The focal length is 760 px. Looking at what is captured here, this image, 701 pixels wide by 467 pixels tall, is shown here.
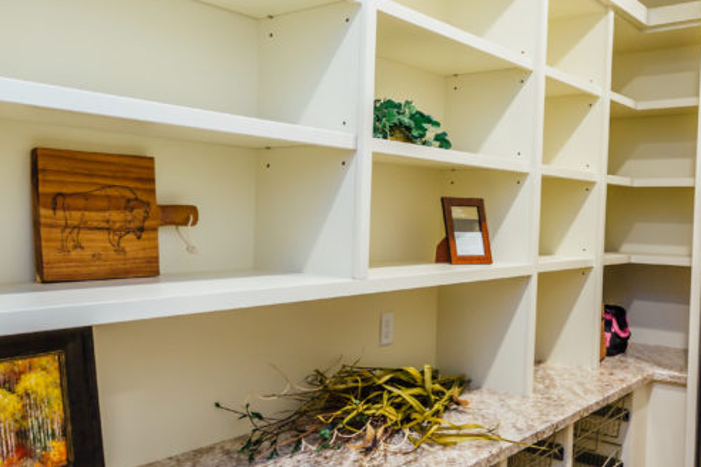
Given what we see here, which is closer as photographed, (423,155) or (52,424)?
(52,424)

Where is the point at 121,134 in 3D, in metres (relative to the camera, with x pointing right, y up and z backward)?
(-0.48, 0.20, -1.60)

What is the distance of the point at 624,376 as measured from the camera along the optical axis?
8.88 ft

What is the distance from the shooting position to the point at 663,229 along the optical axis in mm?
3298

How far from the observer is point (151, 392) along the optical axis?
1668 millimetres

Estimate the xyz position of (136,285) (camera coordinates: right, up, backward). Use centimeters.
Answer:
(-43, -11, -150)

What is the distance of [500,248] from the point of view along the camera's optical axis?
95.6 inches

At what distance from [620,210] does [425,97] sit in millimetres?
1360

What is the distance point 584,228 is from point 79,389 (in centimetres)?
199

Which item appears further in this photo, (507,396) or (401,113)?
(507,396)

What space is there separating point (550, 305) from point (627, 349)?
52 cm

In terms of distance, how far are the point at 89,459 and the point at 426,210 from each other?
1486 millimetres

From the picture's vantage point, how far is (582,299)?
2.86 meters

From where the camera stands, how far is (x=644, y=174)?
335 cm

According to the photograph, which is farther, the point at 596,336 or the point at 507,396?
the point at 596,336

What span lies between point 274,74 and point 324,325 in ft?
2.34

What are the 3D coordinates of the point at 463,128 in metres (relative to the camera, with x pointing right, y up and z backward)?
(0.37, 0.34, -2.54)

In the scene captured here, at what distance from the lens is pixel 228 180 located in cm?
188

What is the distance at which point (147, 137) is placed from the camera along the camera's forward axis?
5.52 ft

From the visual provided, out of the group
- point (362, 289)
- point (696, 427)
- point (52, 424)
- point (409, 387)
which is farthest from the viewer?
point (696, 427)

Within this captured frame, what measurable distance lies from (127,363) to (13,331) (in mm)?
566

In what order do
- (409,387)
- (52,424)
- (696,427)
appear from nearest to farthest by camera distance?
(52,424), (409,387), (696,427)

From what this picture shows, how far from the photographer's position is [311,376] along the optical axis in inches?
82.7
